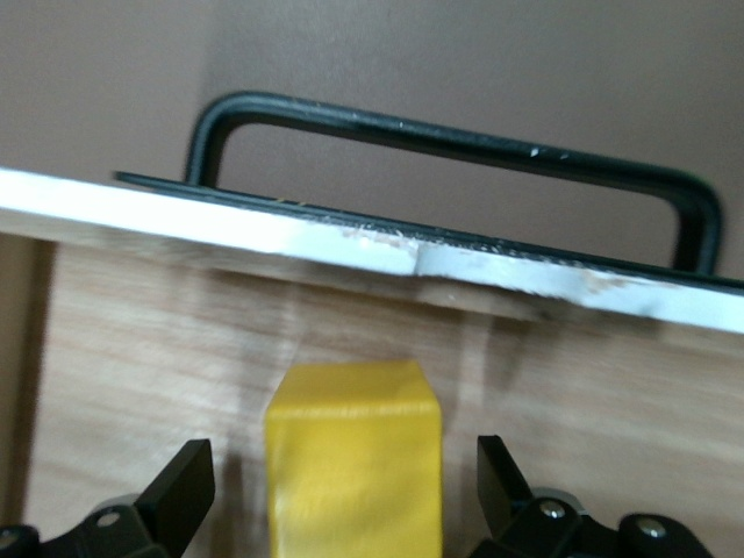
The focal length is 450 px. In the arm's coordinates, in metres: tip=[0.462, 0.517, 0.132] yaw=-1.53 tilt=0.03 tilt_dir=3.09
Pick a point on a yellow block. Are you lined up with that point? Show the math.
Yellow block: at (355, 466)
Going straight down, the gripper lands at: (345, 444)
Error right in the image ≈ 0.006 m
Error up in the image ≈ 0.017 m (measured parallel to the ground, though from here the point appears below the landing spot)
Image right, in the arm's axes = (cos(yaw), sin(yaw)) = (cos(-1.53), sin(-1.53)) = (0.041, -0.999)
Image up, in the arm's axes = (-sin(yaw), cos(yaw)) = (0.999, 0.041)
Move = error right × image right + error up × image up = 0.006 × (0.041, -0.999) + 0.017 × (0.999, 0.041) = (0.017, -0.005) m
Target = tip + move = (0.462, 0.517) + (0.017, -0.005) = (0.479, 0.512) m
Length of the move = √(0.017² + (-0.005)²) = 0.018 m
Lined up (within 0.02 m)? 0.018 < 0.02, so yes
